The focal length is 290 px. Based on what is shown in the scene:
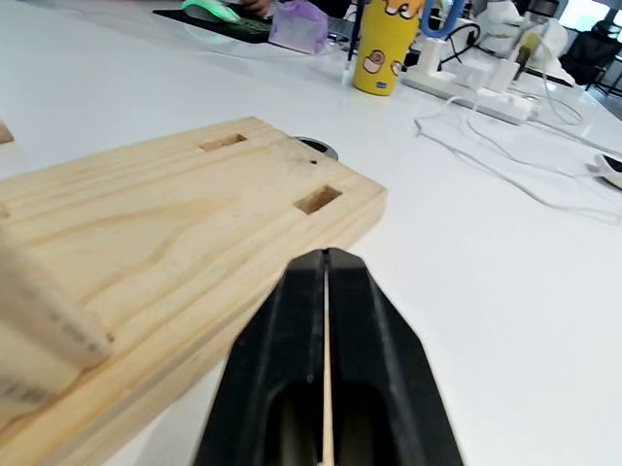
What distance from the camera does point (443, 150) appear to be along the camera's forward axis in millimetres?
354

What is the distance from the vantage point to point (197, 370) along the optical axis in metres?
0.113

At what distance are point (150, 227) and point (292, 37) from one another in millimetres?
578

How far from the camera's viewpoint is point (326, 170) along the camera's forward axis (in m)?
0.211

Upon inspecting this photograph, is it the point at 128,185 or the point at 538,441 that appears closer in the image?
the point at 538,441

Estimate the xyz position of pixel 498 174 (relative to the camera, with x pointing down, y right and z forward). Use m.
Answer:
(-0.082, 0.206, 0.333)

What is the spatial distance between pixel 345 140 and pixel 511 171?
201mm

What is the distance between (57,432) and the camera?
0.258 feet

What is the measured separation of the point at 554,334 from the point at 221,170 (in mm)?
223

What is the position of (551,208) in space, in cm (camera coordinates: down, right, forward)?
(-3.9, 23.8, 29.7)

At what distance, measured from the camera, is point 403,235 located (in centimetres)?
21.2

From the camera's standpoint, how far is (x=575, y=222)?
0.284m

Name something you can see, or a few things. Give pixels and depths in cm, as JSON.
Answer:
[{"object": "seat board", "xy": [185, 205], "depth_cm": 15.6}]

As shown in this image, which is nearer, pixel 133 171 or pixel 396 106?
pixel 133 171

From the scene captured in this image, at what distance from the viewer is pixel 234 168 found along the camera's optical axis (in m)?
0.191

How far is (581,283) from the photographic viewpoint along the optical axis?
0.700ft

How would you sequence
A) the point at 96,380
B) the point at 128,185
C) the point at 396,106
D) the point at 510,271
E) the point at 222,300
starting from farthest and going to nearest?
the point at 396,106, the point at 510,271, the point at 128,185, the point at 222,300, the point at 96,380

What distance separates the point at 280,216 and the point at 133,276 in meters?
0.075
